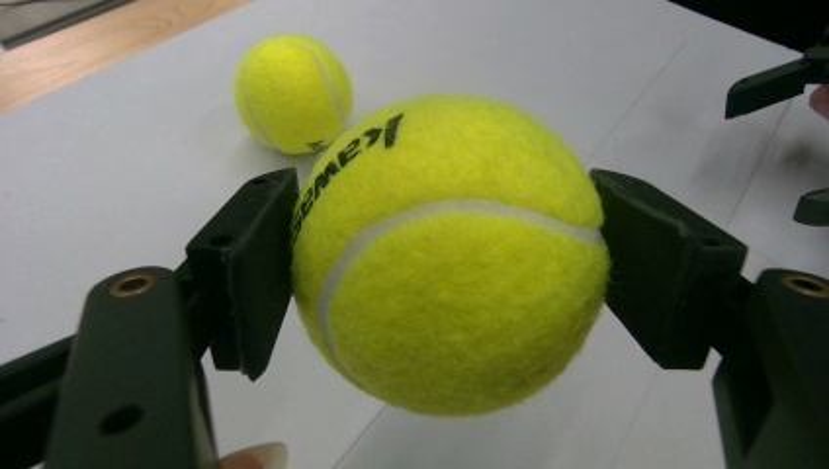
Question: Can I get the width of the tennis ball seen at <450, 251>? I need it in millimetres.
Answer: Maybe 66 millimetres.

Question: Say the depth of the tennis ball seen at <450, 251>. I need it in millimetres.
Answer: 74 millimetres.

